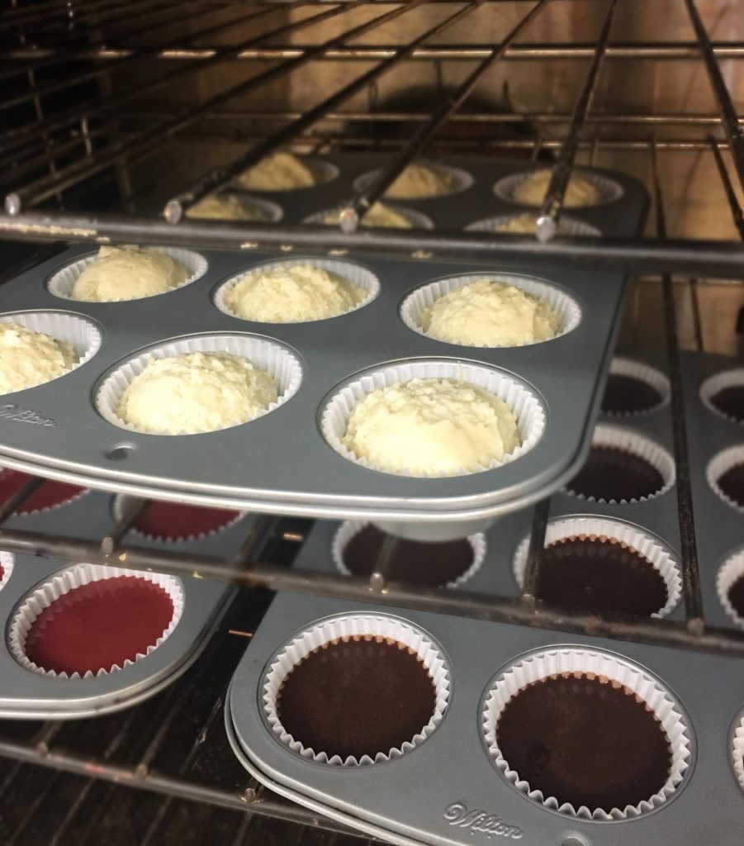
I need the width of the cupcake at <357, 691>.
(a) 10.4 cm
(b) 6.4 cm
b
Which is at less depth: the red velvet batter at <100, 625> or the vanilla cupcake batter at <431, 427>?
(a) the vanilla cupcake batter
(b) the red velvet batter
a
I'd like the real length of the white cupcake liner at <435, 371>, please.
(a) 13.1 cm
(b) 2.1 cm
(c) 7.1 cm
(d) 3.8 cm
c
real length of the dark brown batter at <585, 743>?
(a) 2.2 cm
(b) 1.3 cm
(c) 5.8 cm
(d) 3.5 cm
c
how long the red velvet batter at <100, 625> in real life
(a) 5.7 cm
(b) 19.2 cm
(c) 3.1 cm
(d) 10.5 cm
a
